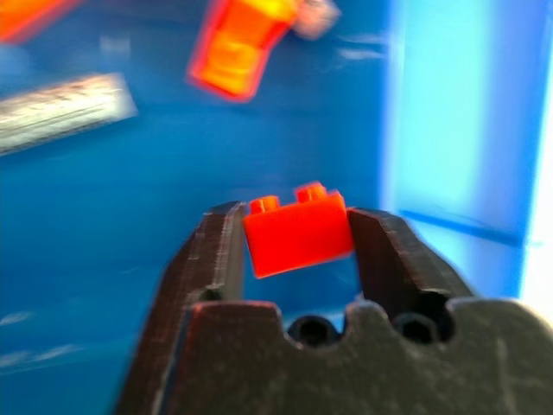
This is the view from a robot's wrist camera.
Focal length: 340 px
The maximum extent of the red-orange brick at pixel (x=298, y=236) is roughly 3.3 cm.
The red-orange brick at pixel (x=298, y=236) is roughly 2.0 cm across.
Measured from the camera, the red-orange brick at pixel (x=298, y=236) is 10.9 cm away.
